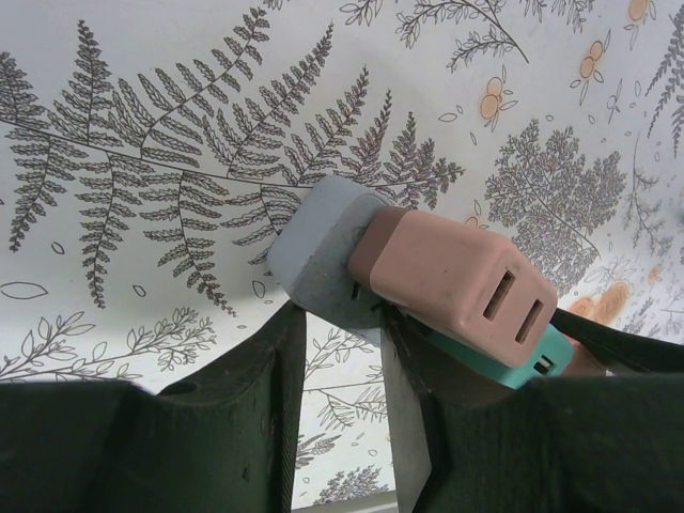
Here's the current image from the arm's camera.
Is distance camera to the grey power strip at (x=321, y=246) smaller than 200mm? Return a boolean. true
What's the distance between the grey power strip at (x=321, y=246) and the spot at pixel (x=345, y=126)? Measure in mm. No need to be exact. 48mm
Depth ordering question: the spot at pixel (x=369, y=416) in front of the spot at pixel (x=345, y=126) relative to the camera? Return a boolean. false
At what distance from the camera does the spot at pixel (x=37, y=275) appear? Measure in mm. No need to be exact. 117mm
